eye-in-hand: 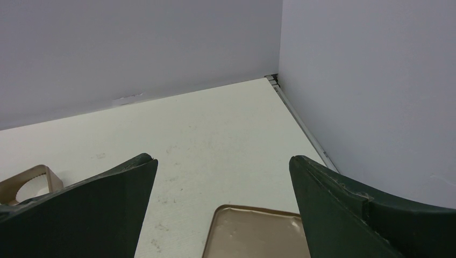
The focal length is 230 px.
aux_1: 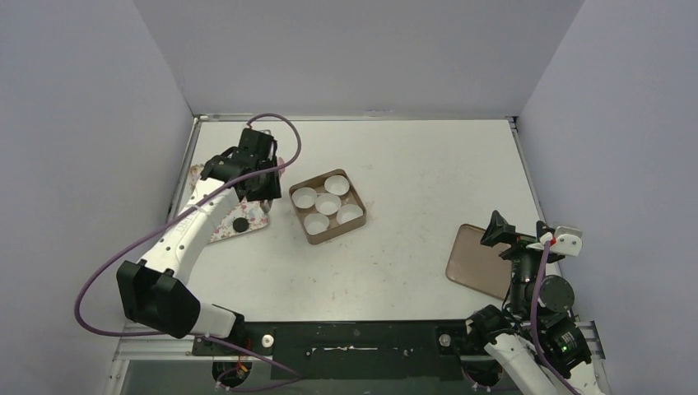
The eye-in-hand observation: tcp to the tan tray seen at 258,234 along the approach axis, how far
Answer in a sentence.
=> The tan tray seen at 258,234 lies ahead of the gripper tips, along the gripper axis, by 3.8cm.
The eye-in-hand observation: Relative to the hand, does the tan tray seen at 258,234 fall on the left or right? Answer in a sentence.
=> Measured against the claw, the tan tray seen at 258,234 lies right.
